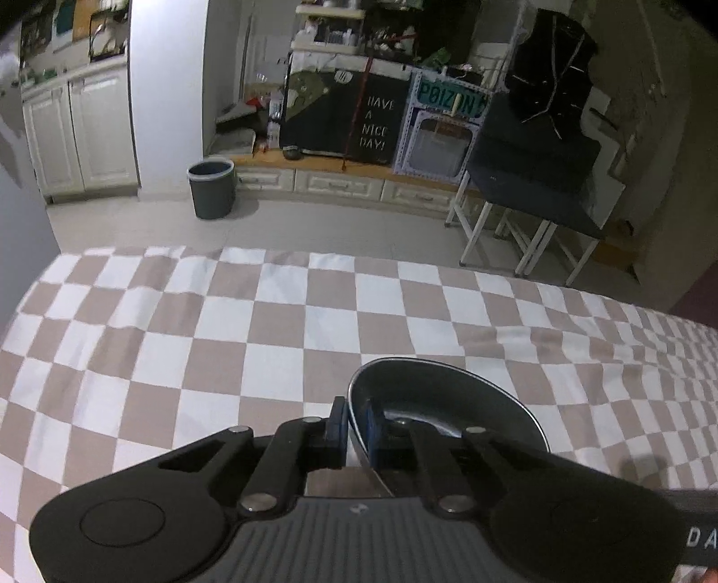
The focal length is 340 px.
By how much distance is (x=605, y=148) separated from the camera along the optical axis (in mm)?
1391

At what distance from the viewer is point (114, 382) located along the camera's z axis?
0.174 metres

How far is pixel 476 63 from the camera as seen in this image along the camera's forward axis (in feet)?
4.422

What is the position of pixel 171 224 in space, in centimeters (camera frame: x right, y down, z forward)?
(-95.8, -53.2, 147.6)

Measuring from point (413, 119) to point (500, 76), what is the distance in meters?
0.527

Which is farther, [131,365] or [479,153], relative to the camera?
[479,153]

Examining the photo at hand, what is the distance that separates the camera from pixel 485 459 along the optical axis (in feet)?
0.259

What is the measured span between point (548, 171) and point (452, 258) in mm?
790

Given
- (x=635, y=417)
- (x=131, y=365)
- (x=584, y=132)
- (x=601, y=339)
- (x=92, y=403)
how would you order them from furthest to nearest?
(x=584, y=132) > (x=601, y=339) > (x=635, y=417) > (x=131, y=365) > (x=92, y=403)

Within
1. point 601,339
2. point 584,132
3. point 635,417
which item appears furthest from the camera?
point 584,132

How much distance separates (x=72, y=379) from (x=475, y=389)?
0.263 meters

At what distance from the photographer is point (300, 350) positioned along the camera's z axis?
0.725 feet

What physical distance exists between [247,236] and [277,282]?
137.7 cm

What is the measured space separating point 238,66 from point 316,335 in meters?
2.050

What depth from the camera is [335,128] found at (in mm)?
1511

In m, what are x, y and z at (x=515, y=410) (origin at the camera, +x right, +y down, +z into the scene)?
(0.089, 0.047, 0.171)

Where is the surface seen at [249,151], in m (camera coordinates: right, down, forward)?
(-0.589, -0.952, 1.571)

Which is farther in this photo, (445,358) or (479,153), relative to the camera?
(479,153)

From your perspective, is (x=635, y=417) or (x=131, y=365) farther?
(x=635, y=417)

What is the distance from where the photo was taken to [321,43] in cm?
116.8

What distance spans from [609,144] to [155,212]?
2684 millimetres

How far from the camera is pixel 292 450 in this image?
0.085m

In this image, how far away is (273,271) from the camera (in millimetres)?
265
